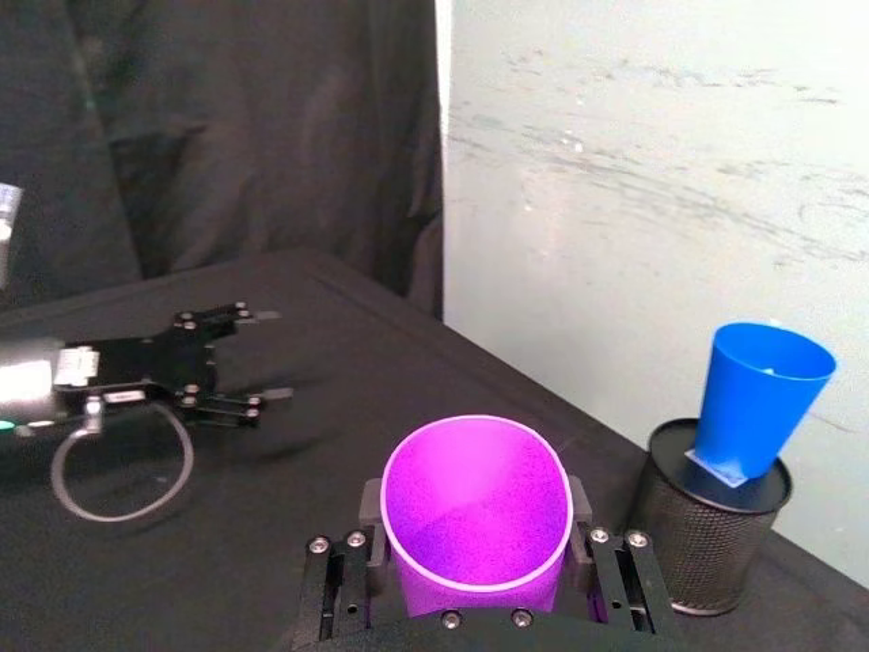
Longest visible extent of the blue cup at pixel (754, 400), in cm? 9.8 centimeters
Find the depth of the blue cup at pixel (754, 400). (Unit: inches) 11.6 inches
